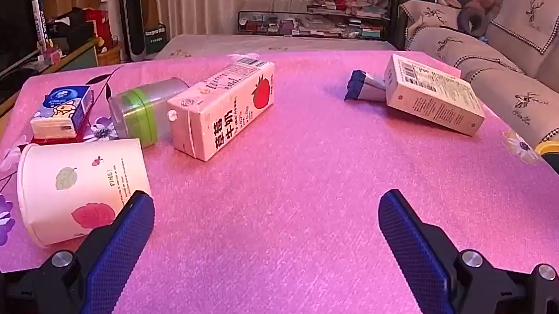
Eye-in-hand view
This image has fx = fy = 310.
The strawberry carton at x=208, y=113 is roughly 57 mm across.
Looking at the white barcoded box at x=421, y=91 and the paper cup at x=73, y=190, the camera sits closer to the paper cup.
